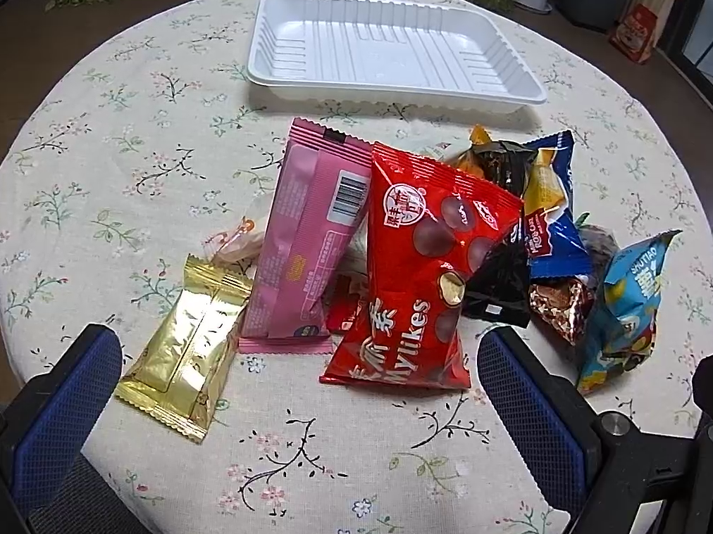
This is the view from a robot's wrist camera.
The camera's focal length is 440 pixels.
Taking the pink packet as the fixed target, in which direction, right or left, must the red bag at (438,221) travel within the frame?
left
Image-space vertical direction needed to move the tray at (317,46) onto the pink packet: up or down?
down
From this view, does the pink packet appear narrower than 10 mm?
no
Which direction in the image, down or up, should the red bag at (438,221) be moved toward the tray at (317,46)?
up
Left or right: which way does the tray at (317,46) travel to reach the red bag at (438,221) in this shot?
right
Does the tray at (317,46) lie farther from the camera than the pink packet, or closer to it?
farther
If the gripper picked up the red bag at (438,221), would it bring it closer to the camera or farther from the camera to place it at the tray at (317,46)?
farther
